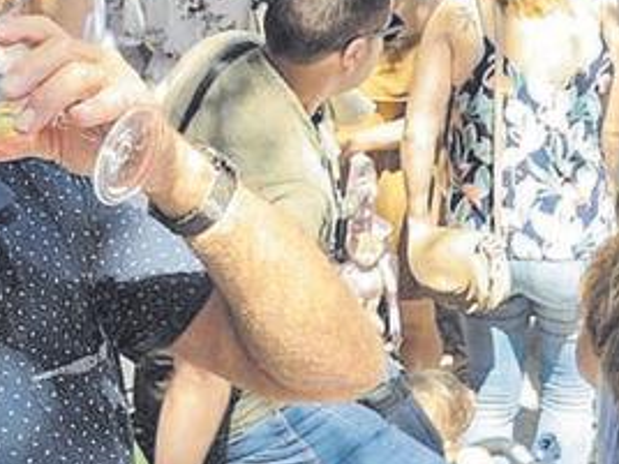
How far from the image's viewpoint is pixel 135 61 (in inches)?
260

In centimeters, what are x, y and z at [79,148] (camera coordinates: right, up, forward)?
(-22, 8, 177)

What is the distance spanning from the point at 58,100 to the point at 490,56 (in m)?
2.93

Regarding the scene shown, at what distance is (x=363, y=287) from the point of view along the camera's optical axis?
393cm

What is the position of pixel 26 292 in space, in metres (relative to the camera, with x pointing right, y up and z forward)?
(-0.30, -0.06, 1.92)

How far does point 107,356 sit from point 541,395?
9.30 feet

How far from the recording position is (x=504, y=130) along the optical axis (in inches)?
177

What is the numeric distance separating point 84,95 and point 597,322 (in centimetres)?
84

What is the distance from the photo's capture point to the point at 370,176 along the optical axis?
13.9ft

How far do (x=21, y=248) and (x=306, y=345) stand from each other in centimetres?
32

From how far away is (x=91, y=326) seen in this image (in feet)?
6.46

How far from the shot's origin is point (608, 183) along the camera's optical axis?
15.0 feet

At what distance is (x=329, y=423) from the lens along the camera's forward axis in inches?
134

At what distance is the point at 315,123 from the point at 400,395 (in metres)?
0.62

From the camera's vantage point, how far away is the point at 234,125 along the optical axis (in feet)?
11.3

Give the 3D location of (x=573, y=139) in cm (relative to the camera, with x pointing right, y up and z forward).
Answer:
(67, 23, 447)

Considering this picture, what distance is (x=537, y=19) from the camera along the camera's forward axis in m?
4.46
